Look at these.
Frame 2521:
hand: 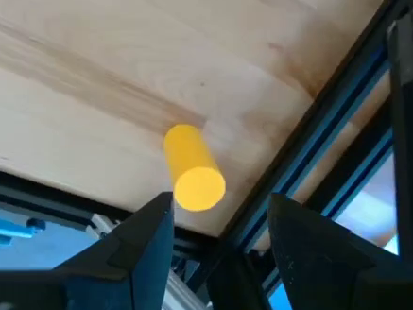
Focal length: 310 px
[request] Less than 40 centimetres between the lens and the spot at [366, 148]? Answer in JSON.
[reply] {"answer": true}
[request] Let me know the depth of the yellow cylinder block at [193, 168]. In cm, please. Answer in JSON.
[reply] {"answer_cm": 17.0}
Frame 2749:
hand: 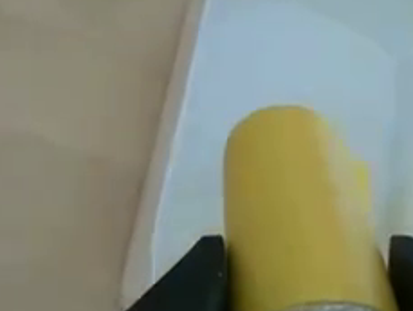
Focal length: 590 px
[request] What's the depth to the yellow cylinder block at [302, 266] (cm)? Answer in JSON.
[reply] {"answer_cm": 9.0}
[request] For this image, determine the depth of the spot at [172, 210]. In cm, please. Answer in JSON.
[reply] {"answer_cm": 26.7}
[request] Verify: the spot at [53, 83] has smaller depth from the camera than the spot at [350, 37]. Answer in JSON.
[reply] {"answer": true}
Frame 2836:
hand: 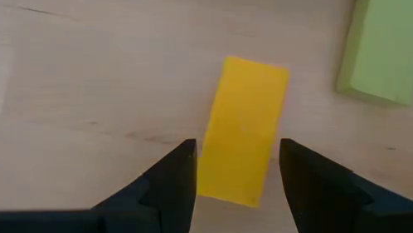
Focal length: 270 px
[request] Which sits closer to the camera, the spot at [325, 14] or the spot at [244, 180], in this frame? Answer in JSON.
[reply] {"answer": "spot at [244, 180]"}
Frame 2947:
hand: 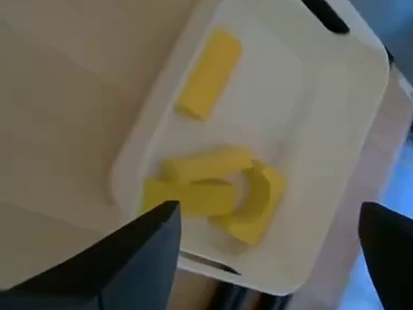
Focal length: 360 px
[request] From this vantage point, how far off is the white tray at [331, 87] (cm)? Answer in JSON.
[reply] {"answer_cm": 30.3}
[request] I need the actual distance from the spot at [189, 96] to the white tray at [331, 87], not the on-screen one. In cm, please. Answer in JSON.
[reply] {"answer_cm": 13.4}
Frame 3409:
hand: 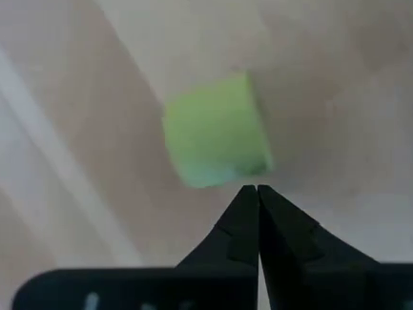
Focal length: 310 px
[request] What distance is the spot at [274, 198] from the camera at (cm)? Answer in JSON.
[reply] {"answer_cm": 8.9}
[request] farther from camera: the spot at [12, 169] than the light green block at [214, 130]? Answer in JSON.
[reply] {"answer": true}
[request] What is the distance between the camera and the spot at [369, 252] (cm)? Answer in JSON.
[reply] {"answer_cm": 10.7}
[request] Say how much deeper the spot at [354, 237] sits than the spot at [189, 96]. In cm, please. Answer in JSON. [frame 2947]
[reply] {"answer_cm": 16.0}
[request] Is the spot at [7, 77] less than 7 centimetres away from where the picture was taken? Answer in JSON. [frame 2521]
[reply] {"answer": false}
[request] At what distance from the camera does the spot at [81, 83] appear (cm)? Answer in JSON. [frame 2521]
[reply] {"answer_cm": 18.9}
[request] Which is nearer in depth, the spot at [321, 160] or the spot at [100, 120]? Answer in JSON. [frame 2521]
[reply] {"answer": "spot at [100, 120]"}
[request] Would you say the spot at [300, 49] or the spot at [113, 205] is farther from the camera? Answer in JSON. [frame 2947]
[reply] {"answer": "spot at [300, 49]"}
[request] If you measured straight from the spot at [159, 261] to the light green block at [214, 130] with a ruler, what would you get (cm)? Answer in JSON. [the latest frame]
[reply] {"answer_cm": 6.6}
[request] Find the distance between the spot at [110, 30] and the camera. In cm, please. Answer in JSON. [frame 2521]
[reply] {"answer_cm": 17.9}
